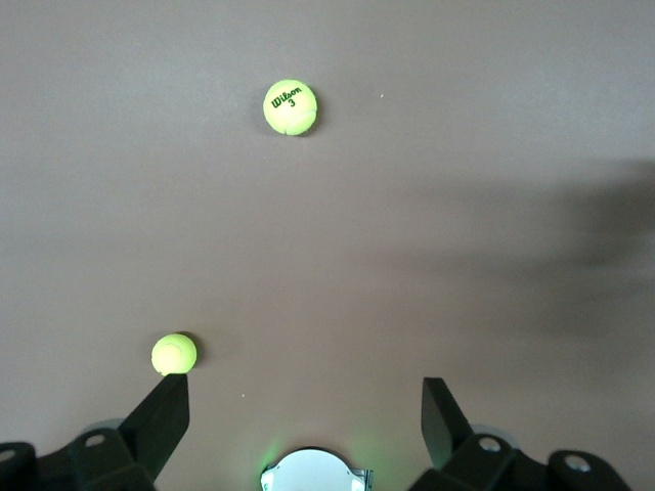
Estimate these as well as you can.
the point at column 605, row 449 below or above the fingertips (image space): below
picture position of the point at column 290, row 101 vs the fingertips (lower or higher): higher
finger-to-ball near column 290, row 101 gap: 41 cm
